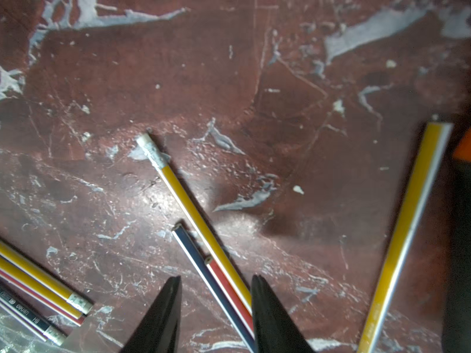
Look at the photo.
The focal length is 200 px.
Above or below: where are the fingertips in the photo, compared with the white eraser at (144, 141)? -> Below.
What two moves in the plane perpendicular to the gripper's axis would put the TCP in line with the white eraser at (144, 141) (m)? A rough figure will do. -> Left by 0.04 m, up by 0.05 m.
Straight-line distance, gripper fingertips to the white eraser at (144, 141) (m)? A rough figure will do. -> 0.08 m.
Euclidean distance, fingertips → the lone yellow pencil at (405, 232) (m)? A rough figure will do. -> 0.09 m.
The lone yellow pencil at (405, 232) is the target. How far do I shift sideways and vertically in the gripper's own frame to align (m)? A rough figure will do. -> Right by 0.09 m, up by 0.02 m.
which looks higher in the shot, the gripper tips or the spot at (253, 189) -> The spot at (253, 189).
